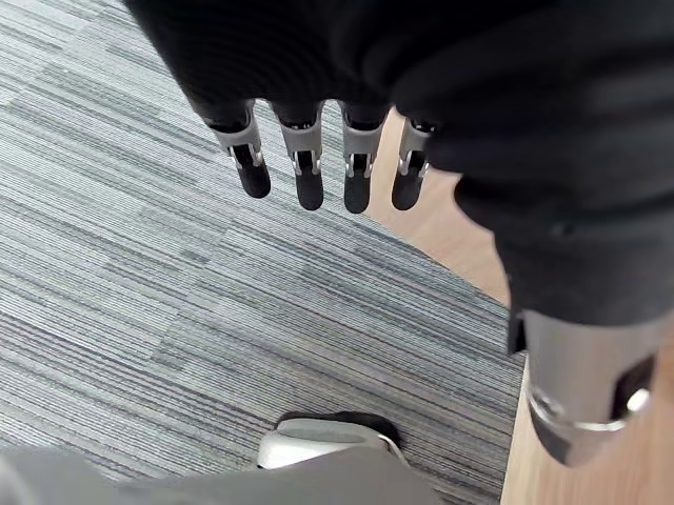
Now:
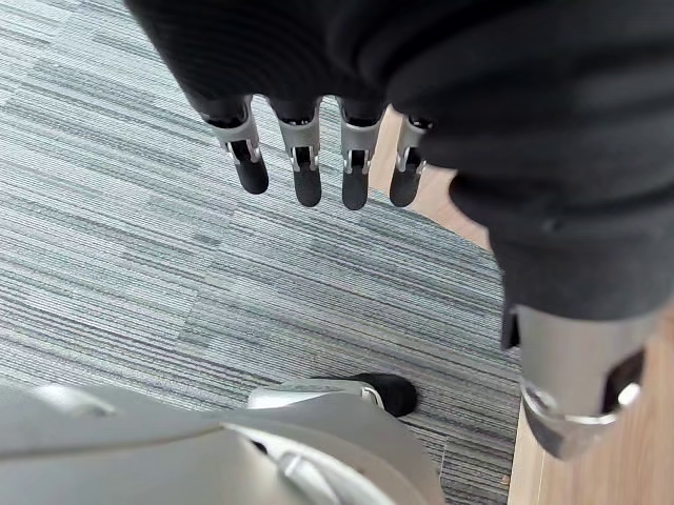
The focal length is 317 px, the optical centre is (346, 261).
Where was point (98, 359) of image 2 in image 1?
[63, 374]
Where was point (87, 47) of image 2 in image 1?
[99, 57]
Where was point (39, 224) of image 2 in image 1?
[23, 227]
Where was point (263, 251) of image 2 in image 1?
[252, 273]
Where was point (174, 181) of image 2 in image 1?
[169, 194]
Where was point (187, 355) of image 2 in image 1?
[159, 377]
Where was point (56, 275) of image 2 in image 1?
[33, 281]
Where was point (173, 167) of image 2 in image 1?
[169, 181]
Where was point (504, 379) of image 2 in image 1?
[493, 429]
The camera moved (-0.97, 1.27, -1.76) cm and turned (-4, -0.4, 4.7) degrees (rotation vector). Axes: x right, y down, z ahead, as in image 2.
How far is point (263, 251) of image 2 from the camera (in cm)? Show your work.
Match in image 1: (252, 273)
Lens distortion: small
Corrected for the turn = (252, 273) rotated by (4, 0.4, -4.7) degrees = (255, 258)
Disparity in x = 255 − 263 = -8 px, too small to triangulate
Estimated depth ≈ 57.5 cm
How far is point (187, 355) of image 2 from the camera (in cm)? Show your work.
Match in image 1: (159, 377)
Lens distortion: small
Corrected for the turn = (159, 377) rotated by (4, 0.4, -4.7) degrees = (175, 366)
Disparity in x = 175 − 187 = -12 px
Pixels from centre = 175 − 346 = -171 px
Depth = (focal length × move right − pixels from centre × move ahead) ÷ disparity = (317 × (-0.97) − (-171) × (-1.76)) ÷ (-12) = (-307.49 − 300.96) ÷ (-12) = -608.45 ÷ (-12) = 50.7 cm
